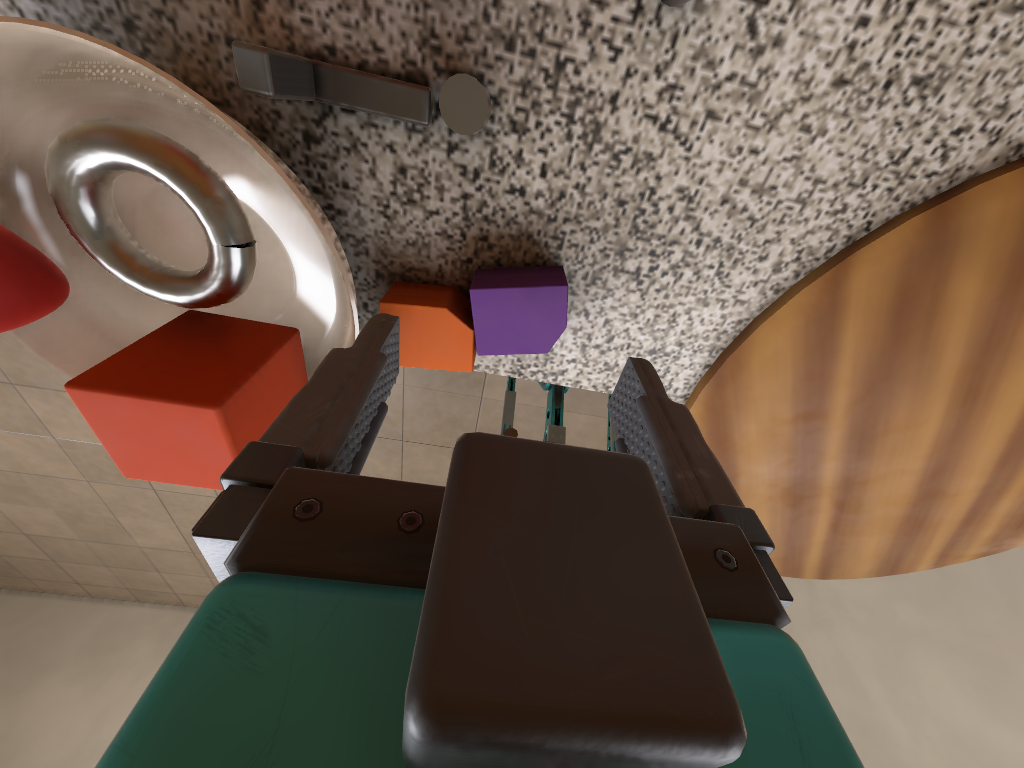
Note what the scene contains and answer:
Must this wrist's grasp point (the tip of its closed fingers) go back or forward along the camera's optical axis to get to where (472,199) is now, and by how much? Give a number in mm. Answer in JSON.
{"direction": "forward", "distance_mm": 29}

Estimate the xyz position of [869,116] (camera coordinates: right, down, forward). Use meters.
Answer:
(0.160, -0.120, 0.164)

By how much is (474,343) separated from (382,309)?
0.05m

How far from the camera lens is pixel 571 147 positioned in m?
0.17

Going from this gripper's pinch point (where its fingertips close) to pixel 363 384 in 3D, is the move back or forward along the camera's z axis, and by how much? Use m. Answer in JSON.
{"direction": "back", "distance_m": 0.049}

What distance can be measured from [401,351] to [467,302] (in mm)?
47

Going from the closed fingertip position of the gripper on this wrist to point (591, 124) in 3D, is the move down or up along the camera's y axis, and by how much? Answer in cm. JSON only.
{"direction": "up", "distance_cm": 11.0}

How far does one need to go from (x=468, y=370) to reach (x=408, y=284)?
0.06m

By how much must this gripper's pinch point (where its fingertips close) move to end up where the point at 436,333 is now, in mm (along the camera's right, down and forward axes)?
(-41, -19, 42)

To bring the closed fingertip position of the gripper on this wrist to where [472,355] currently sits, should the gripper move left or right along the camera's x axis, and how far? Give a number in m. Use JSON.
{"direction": "left", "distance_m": 0.022}

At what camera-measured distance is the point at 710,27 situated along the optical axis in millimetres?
148

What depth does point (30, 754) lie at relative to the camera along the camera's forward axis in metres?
1.96

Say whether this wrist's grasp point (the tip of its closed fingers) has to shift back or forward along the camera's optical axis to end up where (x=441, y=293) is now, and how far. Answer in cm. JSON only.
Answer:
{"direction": "forward", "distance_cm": 4.7}

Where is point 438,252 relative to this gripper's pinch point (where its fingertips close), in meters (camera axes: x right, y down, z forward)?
(-0.041, -0.064, 0.045)

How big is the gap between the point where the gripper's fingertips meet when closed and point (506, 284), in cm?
5.1

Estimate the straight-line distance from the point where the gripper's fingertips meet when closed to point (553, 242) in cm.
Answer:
8.3

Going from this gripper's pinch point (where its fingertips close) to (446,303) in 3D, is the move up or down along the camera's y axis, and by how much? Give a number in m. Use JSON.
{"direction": "up", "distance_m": 0.034}

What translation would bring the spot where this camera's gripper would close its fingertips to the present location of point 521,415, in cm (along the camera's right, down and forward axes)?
(3.8, 13.5, 130.9)

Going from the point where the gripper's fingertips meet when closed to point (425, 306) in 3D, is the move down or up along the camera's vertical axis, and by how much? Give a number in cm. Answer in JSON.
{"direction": "up", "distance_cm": 3.2}

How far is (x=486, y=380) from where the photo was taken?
1.37 m
